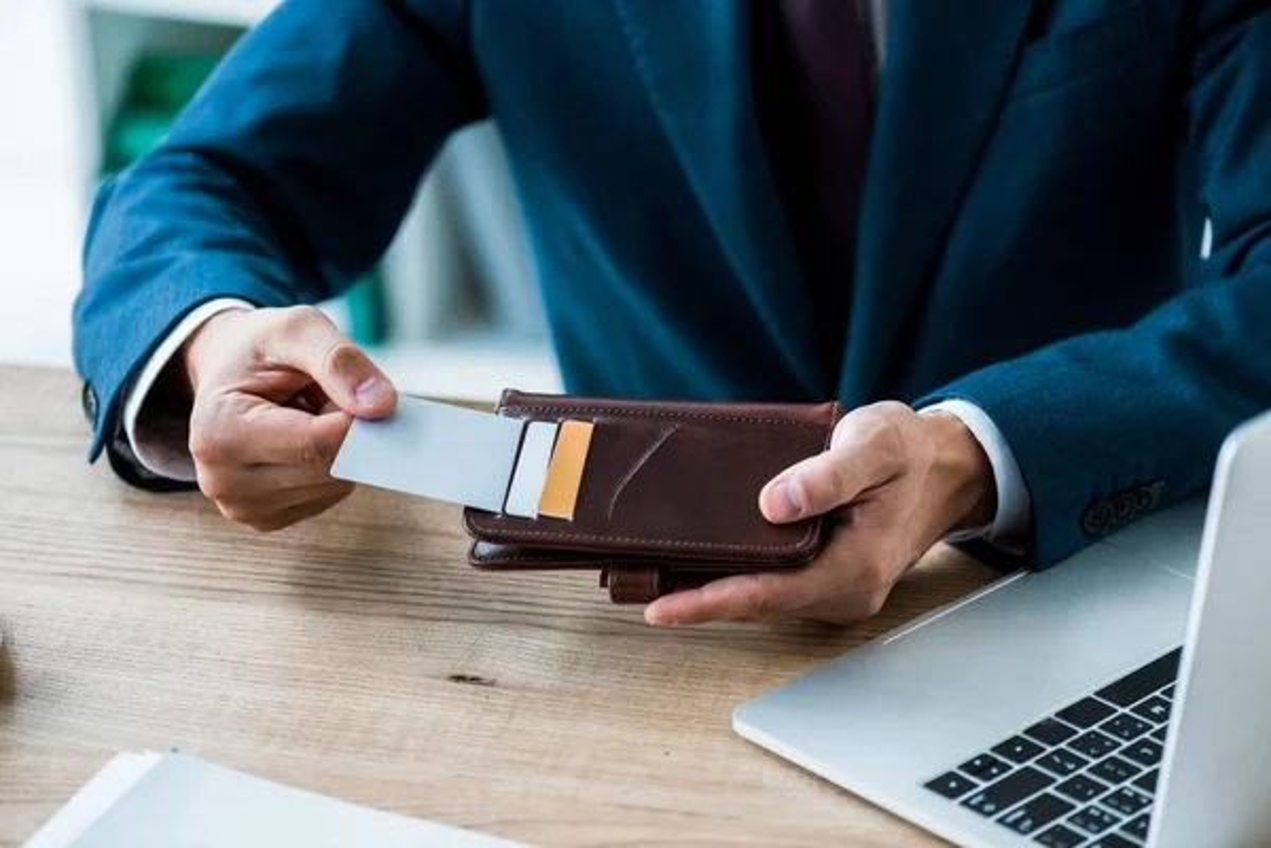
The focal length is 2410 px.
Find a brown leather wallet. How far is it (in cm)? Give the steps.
Pixel: (664, 492)
Endpoints: (464, 526), (829, 442)
Span in the image = √((829 - 464)² + (526 - 442)²) = 375 px
Physical span ≈ 15.9 cm
Distance = focal length × physical span / span in the image = 2410 × 15.9 / 375 = 102.2 cm
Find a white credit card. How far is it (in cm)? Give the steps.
Pixel: (435, 454)
Endpoints: (339, 450), (515, 456)
Span in the image = √((515 - 339)² + (456 - 450)²) = 176 px
Physical span ≈ 7.7 cm
Distance = focal length × physical span / span in the image = 2410 × 7.7 / 176 = 105.4 cm
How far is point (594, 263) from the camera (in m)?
1.507
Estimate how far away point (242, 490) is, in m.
1.113
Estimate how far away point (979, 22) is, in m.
1.326
